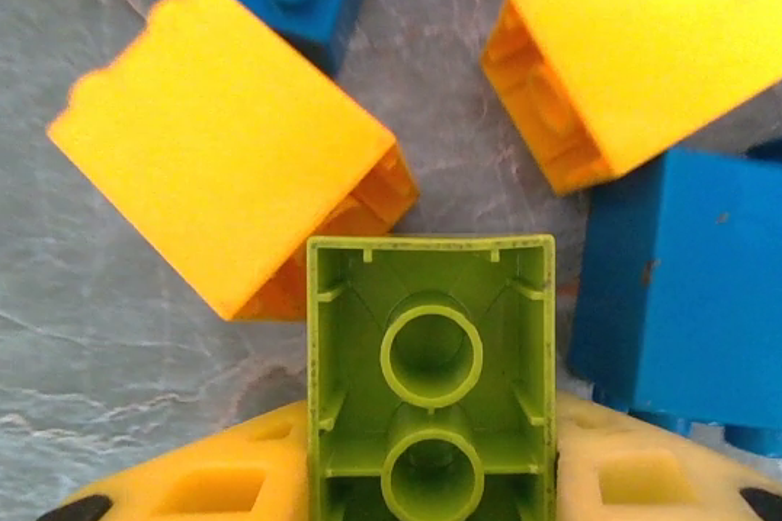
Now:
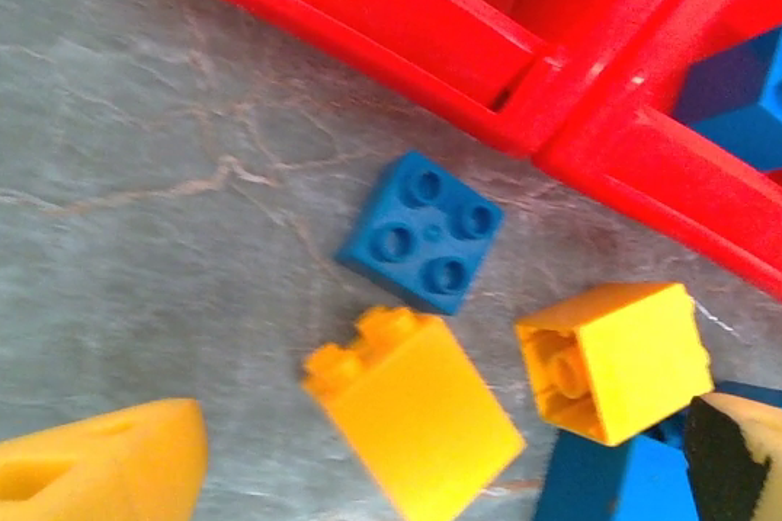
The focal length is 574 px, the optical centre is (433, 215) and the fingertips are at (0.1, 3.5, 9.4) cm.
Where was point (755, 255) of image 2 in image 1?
out of view
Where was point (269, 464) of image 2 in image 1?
[159, 306]
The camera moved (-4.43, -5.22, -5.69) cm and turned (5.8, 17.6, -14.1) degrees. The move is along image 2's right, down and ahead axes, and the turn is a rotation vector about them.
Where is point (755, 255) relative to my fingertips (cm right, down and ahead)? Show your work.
Same point in image 1: out of view, so can't triangulate
Depth by eye: about 16.5 cm
Right of the camera: about 9.4 cm
Down from the camera: about 1.2 cm
From the fingertips = (right, down, depth) - fingertips = (9.4, 1.2, 16.5) - (0.1, 3.5, 9.4) = (9.3, -2.3, 7.1) cm
Between the fingers? no
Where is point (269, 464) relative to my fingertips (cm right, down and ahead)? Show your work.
Same point in image 1: (159, 306)
Lens distortion: small
With the camera's turn undone = (159, 306) rotated by (-5.8, -17.6, 14.1) degrees = (-139, 282)
Parallax in x = -139 - 269 = -408 px
Pixels from centre = -139 - 433 = -572 px
Depth = (focal length * move right - pixels from centre * move ahead) / parallax = (574 * (-4.43) - (-572) * (-5.69)) / (-408) = (-2542.82 - 3254.68) / (-408) = -5797.5 / (-408) = 14.2 cm
Right of the camera = (x - centre x) * depth / focal length = (269 - 433) * 14.2 / 574 = -4.1 cm
Down from the camera = (y - centre y) * depth / focal length = (464 - 215) * 14.2 / 574 = 6.2 cm
From the fingertips = (right, down, depth) - fingertips = (-4.1, 6.2, 14.2) - (0.1, 3.5, 9.4) = (-4.2, 2.7, 4.8) cm
Between the fingers? no
